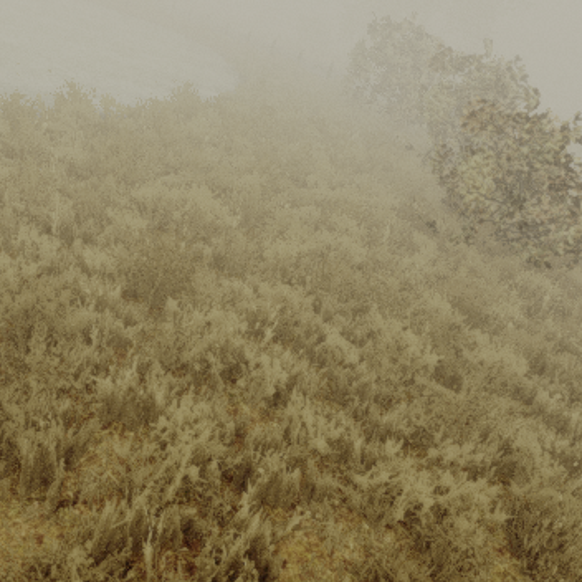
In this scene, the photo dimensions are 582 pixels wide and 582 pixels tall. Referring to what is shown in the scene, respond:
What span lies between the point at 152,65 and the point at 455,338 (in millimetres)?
16869

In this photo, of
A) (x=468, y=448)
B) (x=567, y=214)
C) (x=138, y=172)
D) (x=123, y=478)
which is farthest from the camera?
(x=567, y=214)

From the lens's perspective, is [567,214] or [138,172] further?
[567,214]

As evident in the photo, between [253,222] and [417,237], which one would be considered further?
[417,237]

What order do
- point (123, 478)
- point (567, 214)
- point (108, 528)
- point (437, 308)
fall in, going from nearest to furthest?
point (108, 528) < point (123, 478) < point (437, 308) < point (567, 214)

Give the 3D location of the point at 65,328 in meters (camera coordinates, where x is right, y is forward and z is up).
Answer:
(-1.65, 3.79, -0.26)

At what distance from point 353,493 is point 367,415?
109 centimetres

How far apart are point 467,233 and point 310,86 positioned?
561 inches

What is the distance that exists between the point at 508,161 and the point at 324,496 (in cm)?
593

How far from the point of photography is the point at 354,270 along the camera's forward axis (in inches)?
263

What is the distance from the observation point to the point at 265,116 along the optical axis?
1185cm

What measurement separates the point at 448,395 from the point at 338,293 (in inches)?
76.2

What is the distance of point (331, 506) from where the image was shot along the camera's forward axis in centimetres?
380

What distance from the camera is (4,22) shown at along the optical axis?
58.0ft

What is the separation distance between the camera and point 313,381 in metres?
4.62

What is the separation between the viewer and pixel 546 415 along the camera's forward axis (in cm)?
542

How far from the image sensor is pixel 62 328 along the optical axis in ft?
12.4

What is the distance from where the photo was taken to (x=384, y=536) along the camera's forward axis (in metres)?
3.74

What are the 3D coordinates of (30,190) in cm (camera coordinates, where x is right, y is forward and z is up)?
(-287, 555, 111)

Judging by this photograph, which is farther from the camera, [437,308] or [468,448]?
[437,308]

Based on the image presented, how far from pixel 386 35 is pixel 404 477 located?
17207 mm

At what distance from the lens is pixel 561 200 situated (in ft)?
25.0

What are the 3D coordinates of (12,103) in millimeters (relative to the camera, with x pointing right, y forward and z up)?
(-4328, 7681, 2924)
